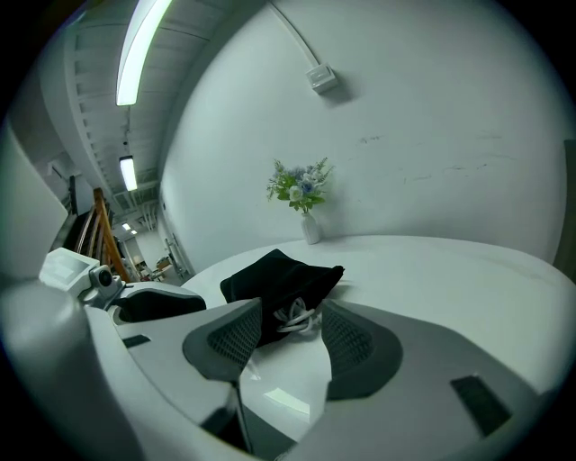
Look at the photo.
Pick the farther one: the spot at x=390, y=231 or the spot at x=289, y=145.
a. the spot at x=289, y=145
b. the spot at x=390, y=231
a.
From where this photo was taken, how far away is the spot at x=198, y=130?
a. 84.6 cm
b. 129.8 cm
a.
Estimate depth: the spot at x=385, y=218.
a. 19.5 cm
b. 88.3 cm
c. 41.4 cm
c.
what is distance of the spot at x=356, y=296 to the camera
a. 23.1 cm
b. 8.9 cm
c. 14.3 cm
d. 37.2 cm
a.
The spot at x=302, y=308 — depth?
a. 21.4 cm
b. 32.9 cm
a.
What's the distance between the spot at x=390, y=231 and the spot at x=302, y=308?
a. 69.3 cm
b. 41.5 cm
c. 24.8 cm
b.
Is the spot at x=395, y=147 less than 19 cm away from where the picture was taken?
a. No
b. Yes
a.
